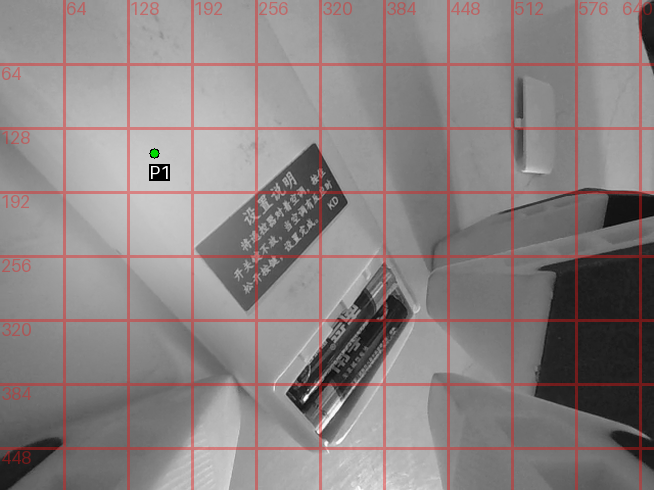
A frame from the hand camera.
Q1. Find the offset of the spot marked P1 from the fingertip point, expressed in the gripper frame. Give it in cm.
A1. 3.0 cm to the left, 5.7 cm up and 0.3 cm back from the fingertips.

